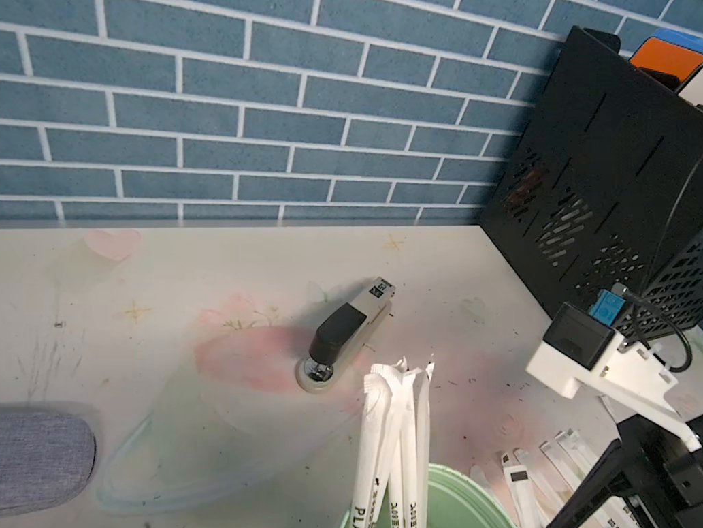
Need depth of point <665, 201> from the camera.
45.2 cm
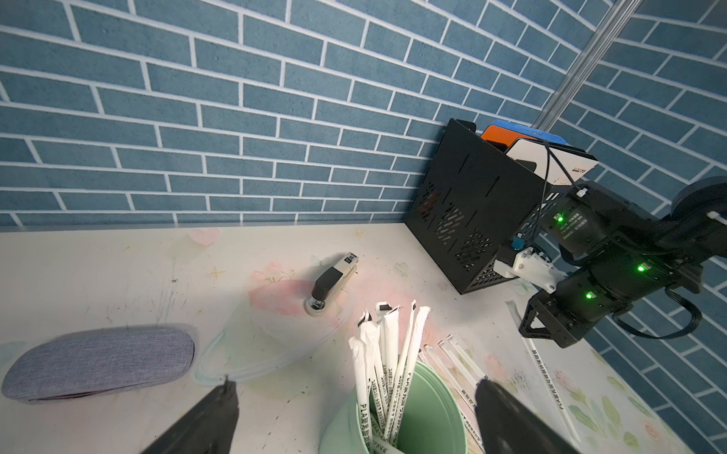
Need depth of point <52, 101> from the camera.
33.8 cm
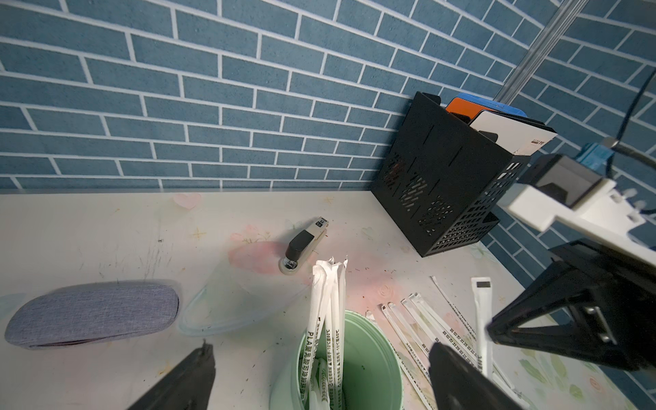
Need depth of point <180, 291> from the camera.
35.7 cm
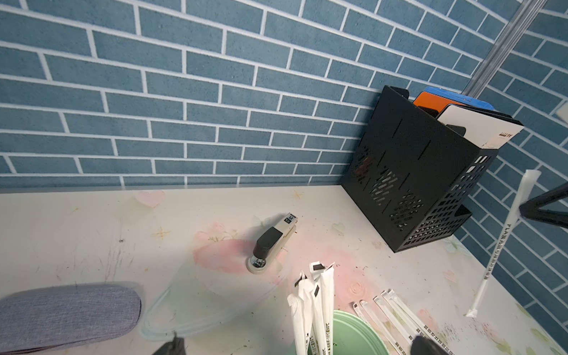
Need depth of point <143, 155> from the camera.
50.0 cm
